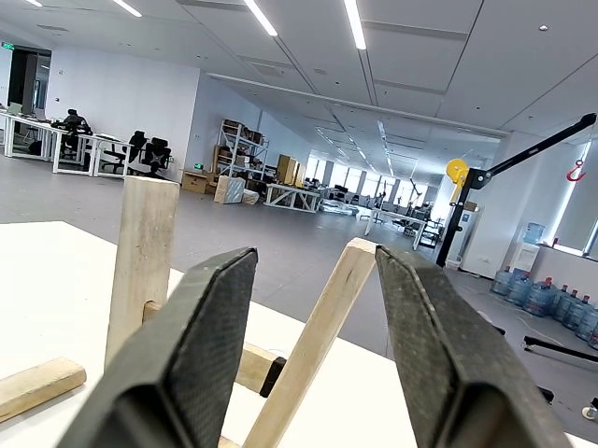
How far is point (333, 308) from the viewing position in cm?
14.7

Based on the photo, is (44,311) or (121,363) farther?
(44,311)

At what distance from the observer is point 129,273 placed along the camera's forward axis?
0.205 m

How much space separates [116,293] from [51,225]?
652 mm

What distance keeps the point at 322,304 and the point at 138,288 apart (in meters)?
0.147

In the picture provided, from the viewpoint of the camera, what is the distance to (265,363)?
0.175 m

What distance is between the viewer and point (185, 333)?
57mm

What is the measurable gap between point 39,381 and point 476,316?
1.218 ft

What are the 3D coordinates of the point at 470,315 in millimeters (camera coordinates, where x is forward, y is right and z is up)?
(61, 35, -16)

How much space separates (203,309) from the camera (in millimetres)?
63

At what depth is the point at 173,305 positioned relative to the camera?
64 millimetres

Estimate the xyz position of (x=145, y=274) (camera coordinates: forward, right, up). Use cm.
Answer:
(21.1, -12.1, -2.7)

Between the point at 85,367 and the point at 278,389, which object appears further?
the point at 85,367

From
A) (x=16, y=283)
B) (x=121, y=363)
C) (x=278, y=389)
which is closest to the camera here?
(x=121, y=363)

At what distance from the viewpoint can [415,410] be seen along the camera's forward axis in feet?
0.226

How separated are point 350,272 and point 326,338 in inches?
1.51

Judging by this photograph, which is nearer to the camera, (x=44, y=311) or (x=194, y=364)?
(x=194, y=364)

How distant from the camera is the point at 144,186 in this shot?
19.7 centimetres

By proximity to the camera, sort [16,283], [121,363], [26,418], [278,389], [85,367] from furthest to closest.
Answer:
[16,283]
[85,367]
[26,418]
[278,389]
[121,363]

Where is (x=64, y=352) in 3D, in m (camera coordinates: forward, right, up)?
(0.324, -0.279, -0.131)

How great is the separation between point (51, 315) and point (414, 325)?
0.486 m

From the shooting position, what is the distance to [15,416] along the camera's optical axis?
23.7cm

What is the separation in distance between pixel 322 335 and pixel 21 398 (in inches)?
11.40
